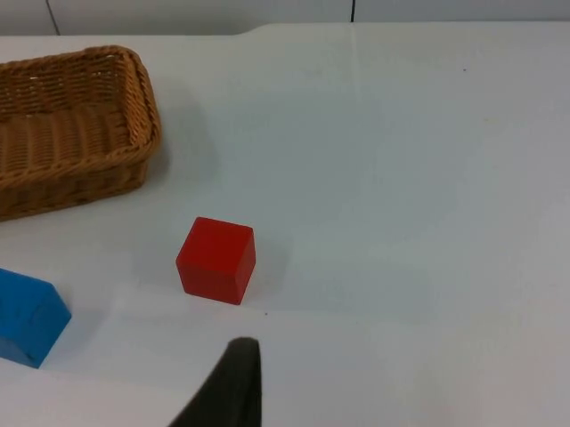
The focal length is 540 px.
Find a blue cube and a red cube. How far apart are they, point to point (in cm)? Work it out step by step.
Blue cube: at (27, 315), depth ≈ 39.0 cm
Red cube: at (215, 260), depth ≈ 42.1 cm
Difference in the image plane ≈ 13.5 cm
Depth difference = 42.1 - 39.0 = 3.1 cm
Distance = √(difference in the image plane² + depth difference²) = √(13.5² + 3.1²) = 13.9 cm
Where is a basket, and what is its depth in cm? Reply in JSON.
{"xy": [72, 129], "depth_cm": 57.2}
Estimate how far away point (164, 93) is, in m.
0.63
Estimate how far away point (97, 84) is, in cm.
59.2
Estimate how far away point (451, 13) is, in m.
0.74
